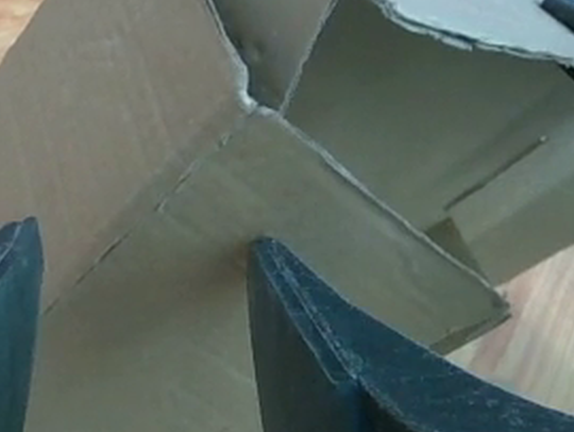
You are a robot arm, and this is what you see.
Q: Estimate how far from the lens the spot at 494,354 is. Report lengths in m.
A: I'd estimate 0.492 m.
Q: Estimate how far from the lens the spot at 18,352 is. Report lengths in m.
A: I'd estimate 0.127 m.
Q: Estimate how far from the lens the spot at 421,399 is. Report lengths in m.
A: I'd estimate 0.082 m.
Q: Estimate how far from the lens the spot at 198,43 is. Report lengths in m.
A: I'd estimate 0.134 m.
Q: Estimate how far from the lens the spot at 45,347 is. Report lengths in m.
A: I'd estimate 0.159 m.
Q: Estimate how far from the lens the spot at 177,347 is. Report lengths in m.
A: I'd estimate 0.168 m.
